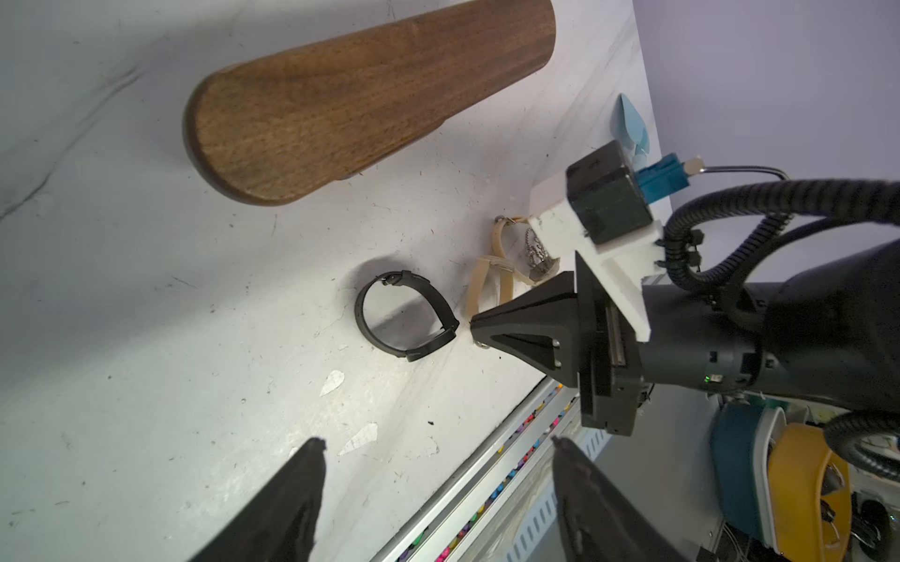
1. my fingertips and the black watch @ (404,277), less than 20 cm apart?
yep
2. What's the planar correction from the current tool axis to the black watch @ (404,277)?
left: 2.9 cm, then down: 2.1 cm
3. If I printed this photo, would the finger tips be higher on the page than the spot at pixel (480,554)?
yep
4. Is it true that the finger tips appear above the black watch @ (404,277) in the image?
nope
